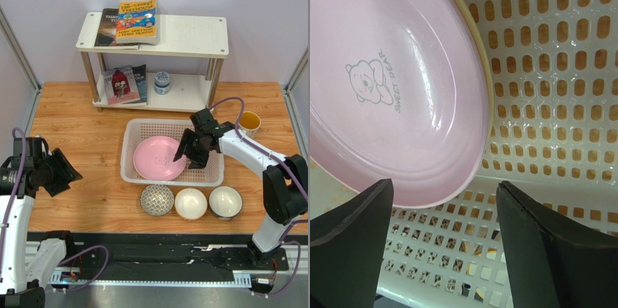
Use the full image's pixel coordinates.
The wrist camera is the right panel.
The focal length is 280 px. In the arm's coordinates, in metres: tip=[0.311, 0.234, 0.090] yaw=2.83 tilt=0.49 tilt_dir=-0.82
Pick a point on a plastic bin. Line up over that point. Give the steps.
Plastic bin: at (572, 83)
Where the gripper would land: (468, 146)
Error right in the image ≈ 0.050 m
Error up in the image ≈ 0.040 m
Image right, in the arm's axes = (cos(yaw), sin(yaw)) = (cos(2.83), sin(2.83)) = (-0.952, 0.307)
Image up, in the arm's axes = (-sin(yaw), cos(yaw)) = (-0.307, -0.952)
Move = error right × image right + error up × image up = 0.050 × (-0.952, 0.307) + 0.040 × (-0.307, -0.952) = (-0.060, -0.023) m
New position = tip + move = (0.311, 0.234) + (-0.060, -0.023) = (0.251, 0.211) m
Length of the move = √((-0.060)² + (-0.023)²) = 0.064 m
Lined up before the move (within 0.02 m)? 0.064 ≥ 0.02, so no
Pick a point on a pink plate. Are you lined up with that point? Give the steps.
Pink plate: at (366, 96)
Where the gripper would land: (468, 146)
Error right in the image ≈ -0.090 m
Error up in the image ≈ 0.012 m
Image right, in the arm's axes = (cos(yaw), sin(yaw)) = (cos(2.83), sin(2.83)) = (-0.952, 0.307)
Image up, in the arm's axes = (-sin(yaw), cos(yaw)) = (-0.307, -0.952)
Move = error right × image right + error up × image up = -0.090 × (-0.952, 0.307) + 0.012 × (-0.307, -0.952) = (0.082, -0.039) m
New position = tip + move = (0.311, 0.234) + (0.082, -0.039) = (0.393, 0.195) m
Length of the move = √(0.082² + (-0.039)²) = 0.091 m
Lined up (within 0.02 m)? 0.091 ≥ 0.02, so no
